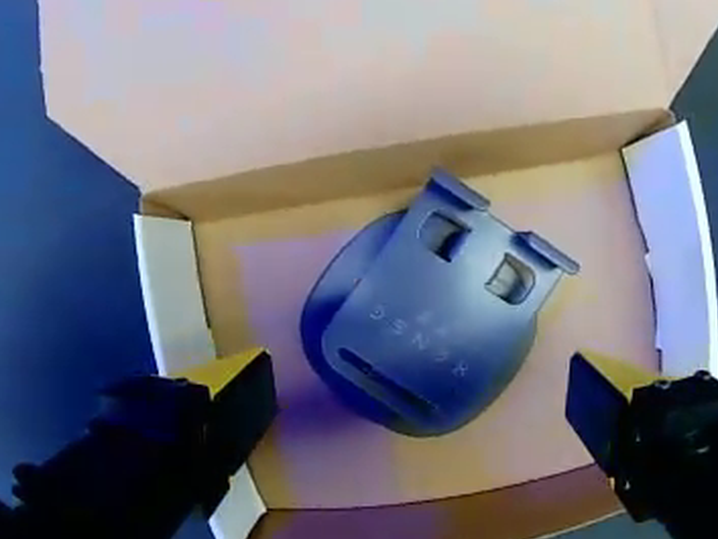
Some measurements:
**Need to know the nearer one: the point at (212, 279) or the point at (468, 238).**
the point at (468, 238)

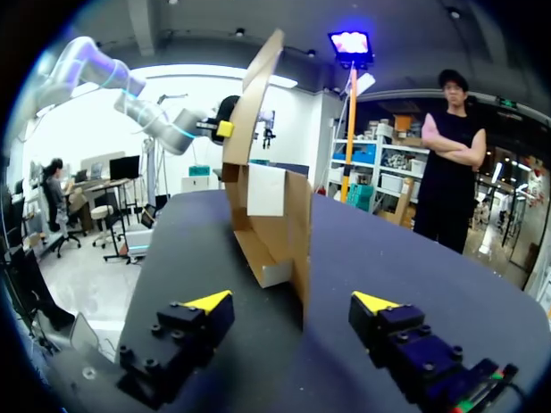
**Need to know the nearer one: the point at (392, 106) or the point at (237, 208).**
the point at (237, 208)

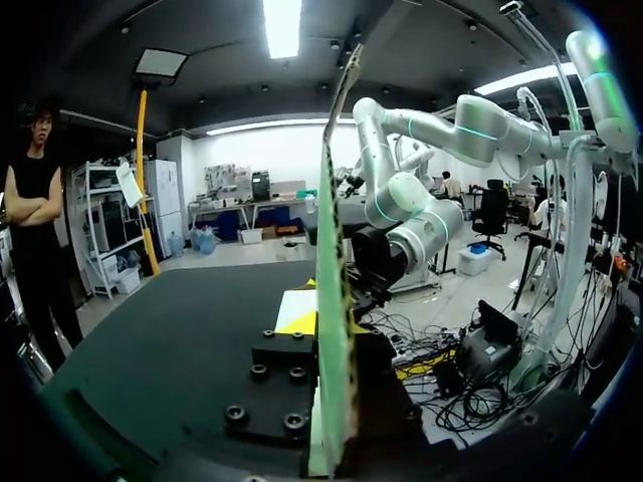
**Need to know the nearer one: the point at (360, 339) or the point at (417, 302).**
the point at (360, 339)

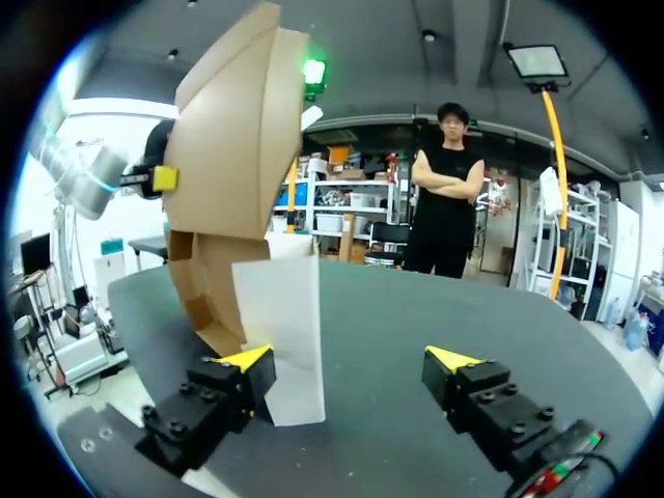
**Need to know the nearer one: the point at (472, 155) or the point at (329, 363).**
the point at (329, 363)

